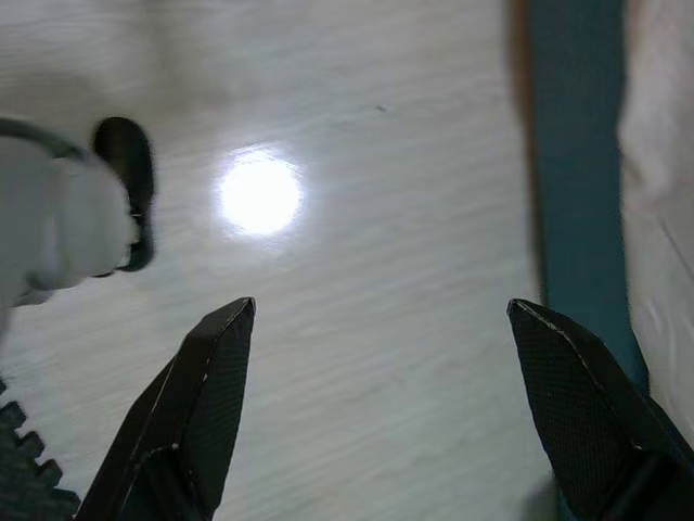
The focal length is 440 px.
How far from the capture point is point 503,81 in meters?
0.64

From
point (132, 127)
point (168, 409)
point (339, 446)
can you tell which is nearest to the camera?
point (168, 409)

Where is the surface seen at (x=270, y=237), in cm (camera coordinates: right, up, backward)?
(-10.5, 2.4, -60.9)

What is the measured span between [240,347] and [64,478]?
0.73m

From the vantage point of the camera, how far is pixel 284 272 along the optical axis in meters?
0.63

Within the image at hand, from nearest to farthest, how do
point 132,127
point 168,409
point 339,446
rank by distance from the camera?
point 168,409 → point 132,127 → point 339,446

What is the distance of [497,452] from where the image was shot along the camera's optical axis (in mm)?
817

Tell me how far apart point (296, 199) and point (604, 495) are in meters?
0.56

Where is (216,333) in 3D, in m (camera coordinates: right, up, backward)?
(-0.026, -0.015, -0.086)

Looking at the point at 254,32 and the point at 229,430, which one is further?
the point at 254,32

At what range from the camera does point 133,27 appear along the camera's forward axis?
51.7cm

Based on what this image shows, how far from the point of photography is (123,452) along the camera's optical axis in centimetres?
6.6

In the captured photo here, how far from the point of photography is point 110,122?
1.741ft

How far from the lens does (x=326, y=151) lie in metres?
0.60

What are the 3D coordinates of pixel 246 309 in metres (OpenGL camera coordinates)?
(-0.024, -0.013, -0.105)

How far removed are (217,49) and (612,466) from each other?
0.59 metres

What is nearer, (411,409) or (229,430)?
(229,430)

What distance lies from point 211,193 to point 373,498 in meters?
0.62

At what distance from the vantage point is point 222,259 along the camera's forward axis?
0.60 metres

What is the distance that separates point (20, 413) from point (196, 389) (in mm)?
688

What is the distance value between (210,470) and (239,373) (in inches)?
0.86

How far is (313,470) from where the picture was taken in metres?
0.75

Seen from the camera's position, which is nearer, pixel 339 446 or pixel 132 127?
pixel 132 127
